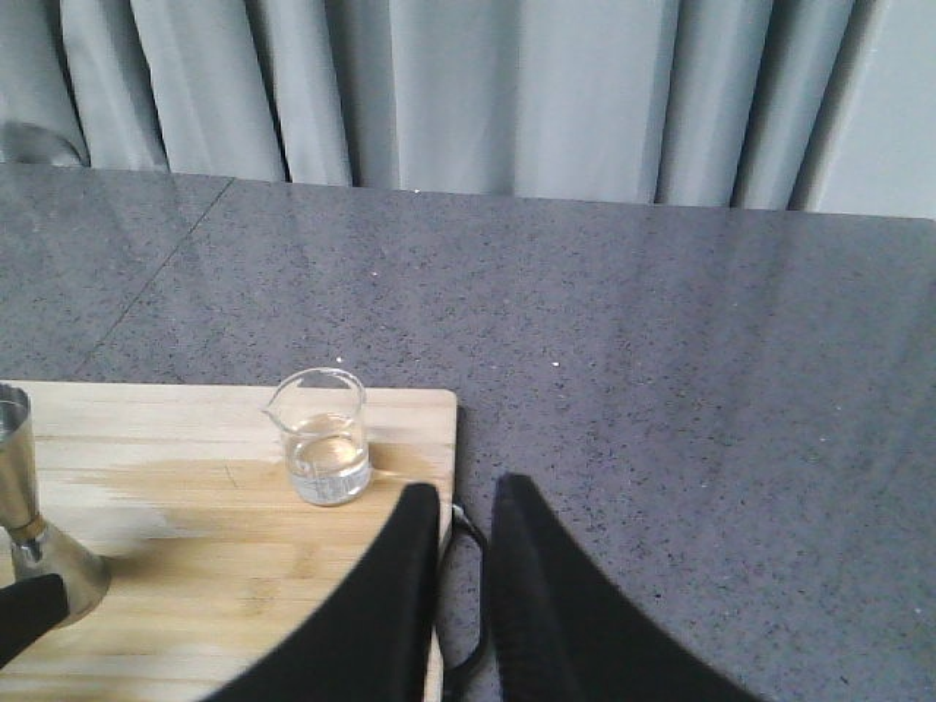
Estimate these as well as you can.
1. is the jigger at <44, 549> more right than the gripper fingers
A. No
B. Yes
A
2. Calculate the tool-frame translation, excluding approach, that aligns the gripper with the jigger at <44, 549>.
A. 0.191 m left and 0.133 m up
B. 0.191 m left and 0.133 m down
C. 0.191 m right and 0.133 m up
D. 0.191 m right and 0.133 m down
B
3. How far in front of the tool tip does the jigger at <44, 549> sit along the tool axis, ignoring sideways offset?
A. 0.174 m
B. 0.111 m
A
